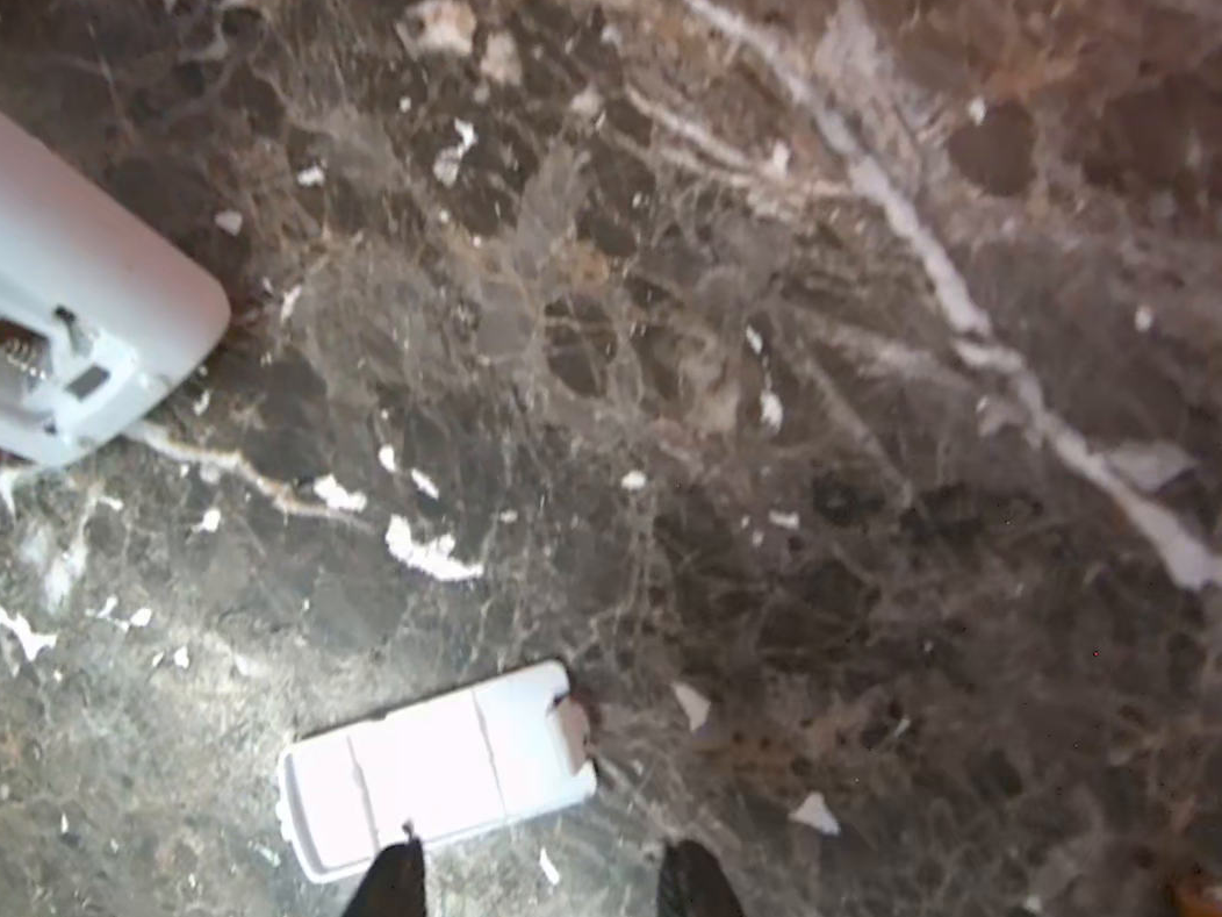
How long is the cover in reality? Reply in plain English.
It's 6.5 centimeters long.

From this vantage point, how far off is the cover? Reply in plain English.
That's 15.1 centimeters.

